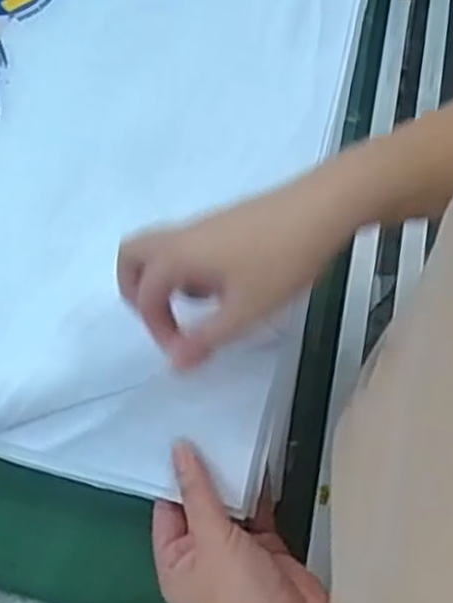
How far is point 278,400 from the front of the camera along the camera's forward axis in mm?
485

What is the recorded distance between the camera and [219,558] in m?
0.429

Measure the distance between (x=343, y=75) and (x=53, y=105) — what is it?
0.238m

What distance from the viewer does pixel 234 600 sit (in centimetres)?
41.8

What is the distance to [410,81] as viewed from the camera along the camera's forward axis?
0.669 meters

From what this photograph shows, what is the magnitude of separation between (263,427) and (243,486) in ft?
0.116

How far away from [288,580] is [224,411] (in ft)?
0.319

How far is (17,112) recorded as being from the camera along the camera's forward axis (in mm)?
581

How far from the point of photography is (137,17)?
627 mm

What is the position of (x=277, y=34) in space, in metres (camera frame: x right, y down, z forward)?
(0.043, -0.225, 0.626)

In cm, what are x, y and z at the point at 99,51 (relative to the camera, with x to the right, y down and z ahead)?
(-10.6, -20.7, 61.4)

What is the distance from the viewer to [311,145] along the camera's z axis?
23.12 inches

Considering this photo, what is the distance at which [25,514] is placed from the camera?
52.0 cm

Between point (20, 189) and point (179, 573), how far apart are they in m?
0.285

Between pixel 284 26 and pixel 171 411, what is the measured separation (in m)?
0.344

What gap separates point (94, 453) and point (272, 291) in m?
0.153

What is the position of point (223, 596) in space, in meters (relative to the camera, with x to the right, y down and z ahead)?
(-0.002, 0.147, 0.421)

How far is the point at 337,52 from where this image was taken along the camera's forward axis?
0.629 m
